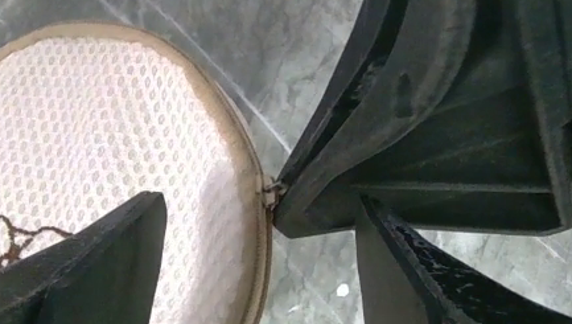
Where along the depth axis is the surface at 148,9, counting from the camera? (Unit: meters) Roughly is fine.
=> about 0.35 m
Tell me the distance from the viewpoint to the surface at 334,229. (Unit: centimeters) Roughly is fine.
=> about 17 cm
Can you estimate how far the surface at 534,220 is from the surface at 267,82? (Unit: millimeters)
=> about 219 mm
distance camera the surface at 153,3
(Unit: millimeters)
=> about 347 mm
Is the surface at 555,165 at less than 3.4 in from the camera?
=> no
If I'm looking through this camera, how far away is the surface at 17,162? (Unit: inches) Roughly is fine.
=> about 8 in
